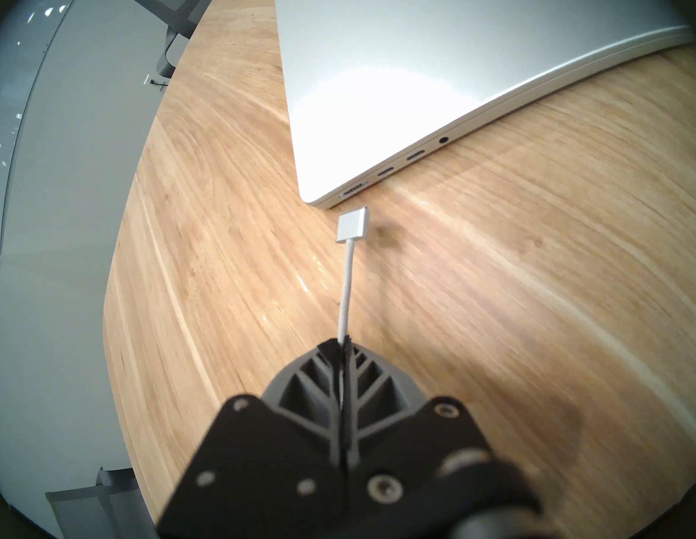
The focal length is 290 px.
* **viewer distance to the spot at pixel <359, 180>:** 0.132 metres
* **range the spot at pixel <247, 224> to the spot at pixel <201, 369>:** 0.127 metres
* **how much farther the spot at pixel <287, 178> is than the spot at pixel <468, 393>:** 0.078 metres
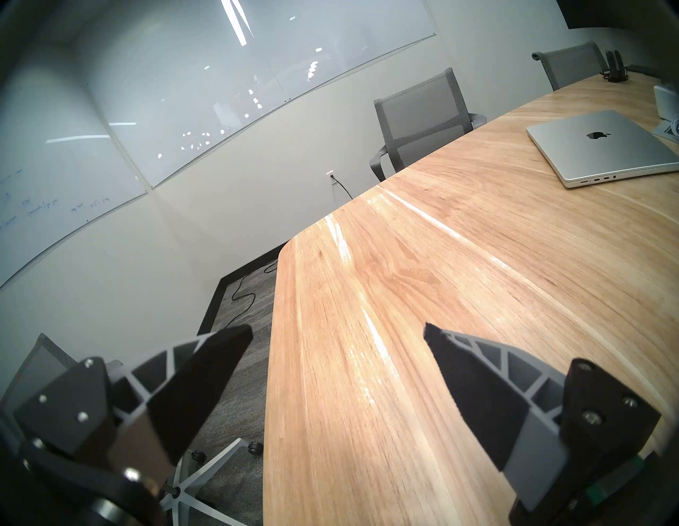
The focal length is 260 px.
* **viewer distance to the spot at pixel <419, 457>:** 0.170 metres
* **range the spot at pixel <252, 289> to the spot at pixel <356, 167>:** 1.555 metres
